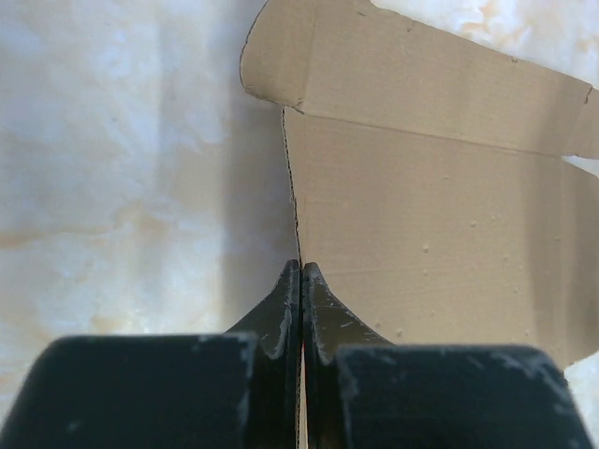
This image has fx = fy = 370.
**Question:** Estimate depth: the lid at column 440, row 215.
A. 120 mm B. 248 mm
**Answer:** B. 248 mm

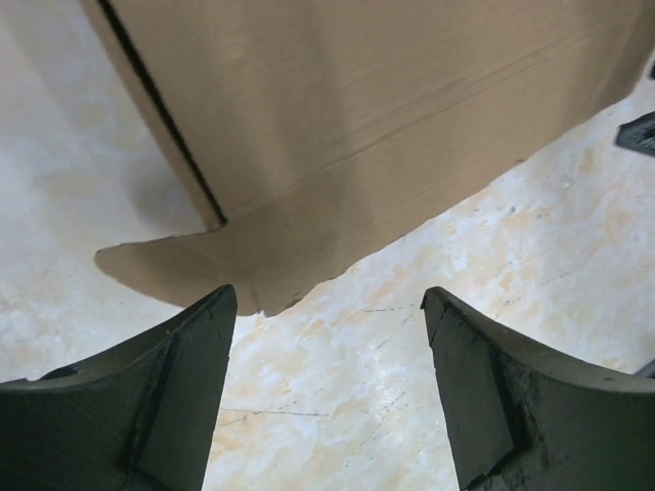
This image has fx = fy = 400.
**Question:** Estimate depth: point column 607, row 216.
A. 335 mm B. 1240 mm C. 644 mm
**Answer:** A. 335 mm

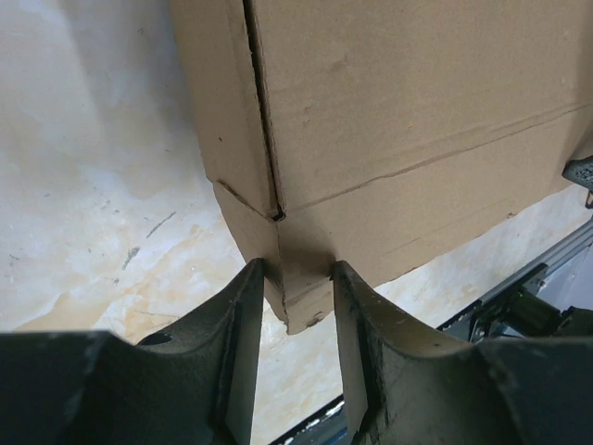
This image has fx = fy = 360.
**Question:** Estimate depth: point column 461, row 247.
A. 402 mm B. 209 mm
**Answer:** A. 402 mm

